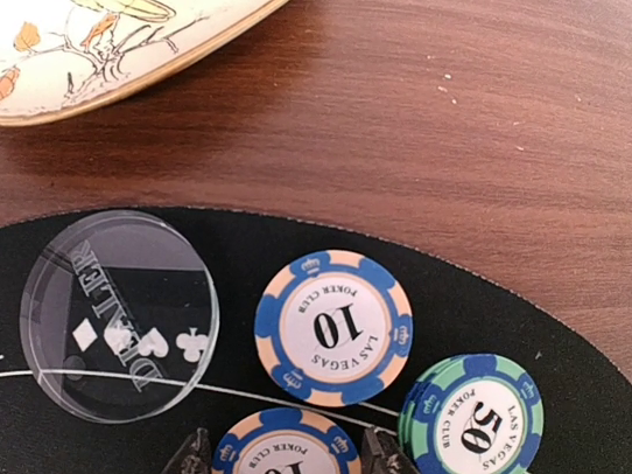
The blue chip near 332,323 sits 9.6 centimetres from the camera.
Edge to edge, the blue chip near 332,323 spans 3.9 centimetres.
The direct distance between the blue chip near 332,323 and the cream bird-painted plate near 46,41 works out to 16.8 centimetres.
